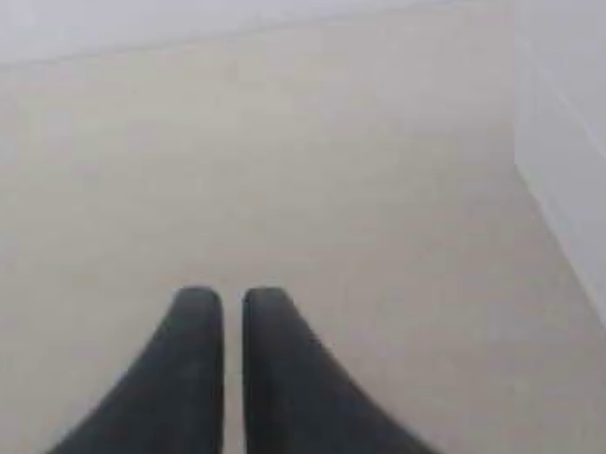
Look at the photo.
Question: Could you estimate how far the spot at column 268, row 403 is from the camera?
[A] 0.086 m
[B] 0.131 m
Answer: [A]

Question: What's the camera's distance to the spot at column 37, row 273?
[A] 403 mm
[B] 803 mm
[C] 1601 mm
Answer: [A]

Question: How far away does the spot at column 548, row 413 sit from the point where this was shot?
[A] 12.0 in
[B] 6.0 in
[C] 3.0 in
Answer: [A]

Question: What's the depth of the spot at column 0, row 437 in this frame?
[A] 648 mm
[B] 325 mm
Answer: [B]

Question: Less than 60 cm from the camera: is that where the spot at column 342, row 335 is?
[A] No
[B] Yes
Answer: [B]

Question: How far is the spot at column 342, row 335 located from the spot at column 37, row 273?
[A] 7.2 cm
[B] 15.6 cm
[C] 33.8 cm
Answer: [B]

